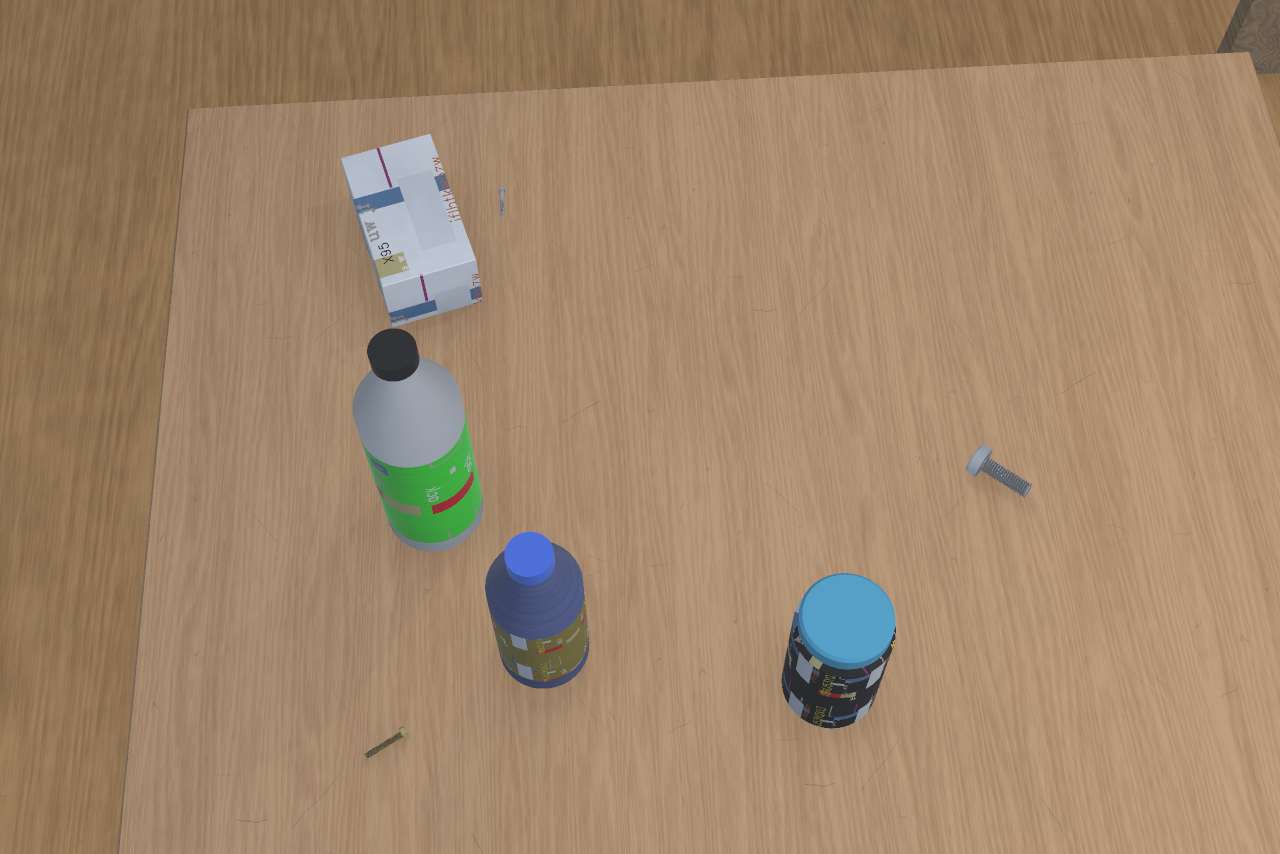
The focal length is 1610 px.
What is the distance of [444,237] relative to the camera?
120.5 cm

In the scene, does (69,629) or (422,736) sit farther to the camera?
(69,629)

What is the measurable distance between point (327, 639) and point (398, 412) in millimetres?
207

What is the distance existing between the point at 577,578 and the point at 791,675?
0.155 meters

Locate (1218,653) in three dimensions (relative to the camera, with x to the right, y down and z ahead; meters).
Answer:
(0.396, 0.155, 1.101)

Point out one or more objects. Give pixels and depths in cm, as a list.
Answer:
- box (412, 230): 120.8 cm
- jar (838, 650): 97.3 cm

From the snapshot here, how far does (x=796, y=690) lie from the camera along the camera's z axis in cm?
104.5

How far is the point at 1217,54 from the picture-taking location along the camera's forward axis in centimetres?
135.9

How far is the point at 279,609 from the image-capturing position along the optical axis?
1123 mm

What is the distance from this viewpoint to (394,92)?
2491 millimetres

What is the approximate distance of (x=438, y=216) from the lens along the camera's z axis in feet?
3.984

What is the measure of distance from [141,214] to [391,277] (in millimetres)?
1333

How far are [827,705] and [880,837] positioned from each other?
94 mm

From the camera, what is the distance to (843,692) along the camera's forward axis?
101.0 cm

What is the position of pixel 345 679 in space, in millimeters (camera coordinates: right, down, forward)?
(-201, 172, 1098)

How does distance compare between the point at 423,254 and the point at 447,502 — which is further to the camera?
the point at 423,254

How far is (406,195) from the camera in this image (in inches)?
48.19
